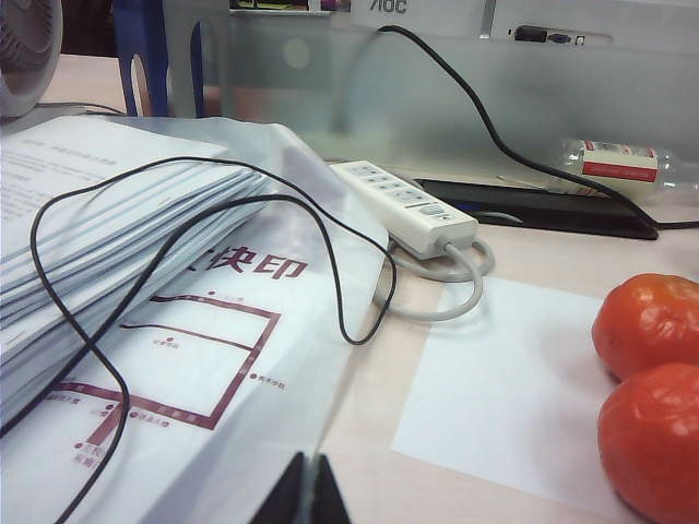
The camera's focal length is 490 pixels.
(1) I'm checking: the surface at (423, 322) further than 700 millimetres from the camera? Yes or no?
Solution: No
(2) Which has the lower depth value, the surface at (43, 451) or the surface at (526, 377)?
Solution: The surface at (43, 451)
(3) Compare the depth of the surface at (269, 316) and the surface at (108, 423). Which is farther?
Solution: The surface at (269, 316)
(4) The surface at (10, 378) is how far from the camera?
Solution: Approx. 247 millimetres
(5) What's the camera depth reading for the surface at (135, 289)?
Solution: Approx. 303 millimetres
